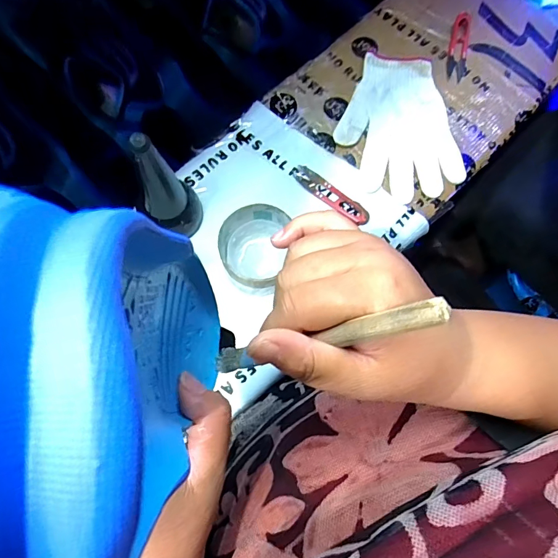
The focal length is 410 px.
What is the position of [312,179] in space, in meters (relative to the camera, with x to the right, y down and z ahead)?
(0.040, -0.118, 0.498)

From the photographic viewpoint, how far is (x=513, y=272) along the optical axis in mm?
735

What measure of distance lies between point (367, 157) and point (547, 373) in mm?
355

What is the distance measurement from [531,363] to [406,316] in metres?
0.107

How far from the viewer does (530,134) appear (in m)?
0.720

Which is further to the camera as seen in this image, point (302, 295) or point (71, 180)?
point (71, 180)

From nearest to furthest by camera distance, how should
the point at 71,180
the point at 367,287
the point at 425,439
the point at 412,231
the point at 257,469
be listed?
the point at 367,287, the point at 425,439, the point at 257,469, the point at 412,231, the point at 71,180

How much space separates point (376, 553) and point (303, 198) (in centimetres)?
38.7

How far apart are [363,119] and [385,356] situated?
0.407m

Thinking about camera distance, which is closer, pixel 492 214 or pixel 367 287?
pixel 367 287

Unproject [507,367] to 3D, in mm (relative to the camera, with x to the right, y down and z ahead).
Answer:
(121, 47, 215)

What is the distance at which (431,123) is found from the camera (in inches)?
20.47

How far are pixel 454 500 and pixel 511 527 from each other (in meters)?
0.023

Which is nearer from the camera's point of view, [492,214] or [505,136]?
[505,136]

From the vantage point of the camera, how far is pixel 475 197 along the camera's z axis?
703mm

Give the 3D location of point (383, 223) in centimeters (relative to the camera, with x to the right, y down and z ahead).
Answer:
(12.2, -6.4, 48.4)

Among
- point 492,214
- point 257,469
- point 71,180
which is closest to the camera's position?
point 257,469

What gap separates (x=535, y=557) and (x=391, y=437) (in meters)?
0.115

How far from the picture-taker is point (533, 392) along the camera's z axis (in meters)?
0.217

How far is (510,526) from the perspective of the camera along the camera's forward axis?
157 mm

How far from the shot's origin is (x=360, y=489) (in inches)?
9.16

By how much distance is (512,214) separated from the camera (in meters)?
0.667

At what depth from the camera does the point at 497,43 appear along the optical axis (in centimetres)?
57.5
